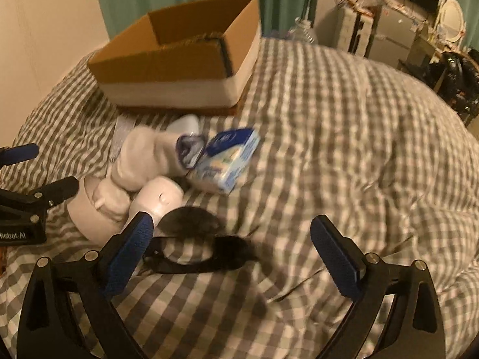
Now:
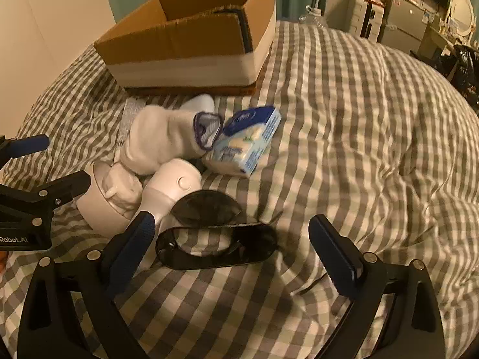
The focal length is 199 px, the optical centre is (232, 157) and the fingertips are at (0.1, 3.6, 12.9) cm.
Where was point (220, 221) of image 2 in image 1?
[201, 234]
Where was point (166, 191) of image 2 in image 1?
[152, 207]
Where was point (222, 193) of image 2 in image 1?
[204, 209]
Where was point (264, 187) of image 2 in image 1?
[241, 204]
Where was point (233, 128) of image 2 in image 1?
[215, 149]
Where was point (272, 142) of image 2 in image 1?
[251, 161]
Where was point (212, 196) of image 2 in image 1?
[194, 211]
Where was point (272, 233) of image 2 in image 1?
[249, 246]
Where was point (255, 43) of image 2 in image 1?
[235, 68]
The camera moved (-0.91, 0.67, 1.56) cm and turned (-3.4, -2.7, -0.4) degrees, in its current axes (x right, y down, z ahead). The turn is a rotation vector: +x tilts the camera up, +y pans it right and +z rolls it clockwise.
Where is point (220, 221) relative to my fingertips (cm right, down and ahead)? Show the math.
Match in image 1: (201, 234)
Lens distortion: small
Corrected for the turn = (201, 234) rotated by (3.4, 2.7, 0.4) degrees = (211, 220)
Disparity in x = 211 - 220 = -9 px, too small to triangulate
Estimated depth ≈ 12.9 cm
Right of the camera ≈ -0.8 cm
Down from the camera ≈ 4.3 cm
From the fingertips = (right, down, depth) - fingertips = (-0.8, 4.3, 12.9) - (0.1, 3.6, 12.9) = (-0.9, 0.7, 0.0) cm
Is that point where the fingertips would close? yes
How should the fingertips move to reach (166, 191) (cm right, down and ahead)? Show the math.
Match in image 1: (152, 207)
Lens distortion: small
Corrected for the turn = (152, 207) rotated by (3.4, 2.7, 0.4) degrees = (163, 193)
Disparity in x = 163 - 166 = -3 px, too small to triangulate
Estimated depth ≈ 14.5 cm
Right of the camera ≈ -5.1 cm
Down from the camera ≈ 2.6 cm
From the fingertips = (right, down, depth) - fingertips = (-5.1, 2.6, 14.5) - (0.1, 3.6, 12.9) = (-5.2, -1.0, 1.6) cm
Is that point where the fingertips would close? no
